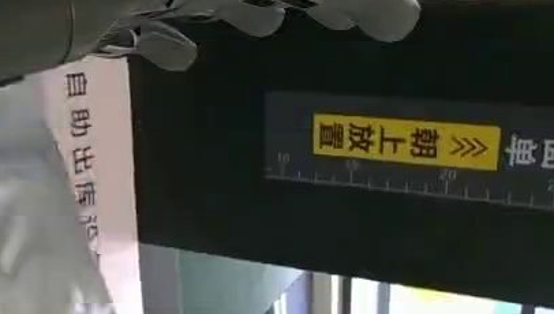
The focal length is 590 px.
Depth of point (359, 55) from the viewer in inches? Leave out the unit. 11.1
Depth comparison between point (526, 74) and point (107, 159): which is farther? point (107, 159)
Guess how far point (416, 174) is from the lens. [inches] Leave out the unit. 11.1
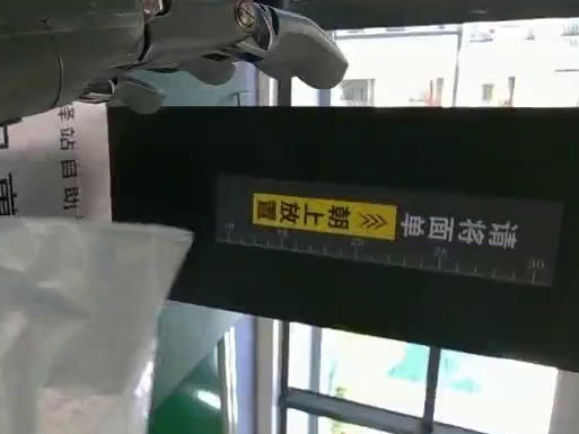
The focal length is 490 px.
Depth of the scanner post at (415, 231) from the viewer in inches? Leave out the unit. 11.3
Guess how far point (186, 338) is from the lens. [inches] Leave out the unit. 21.2
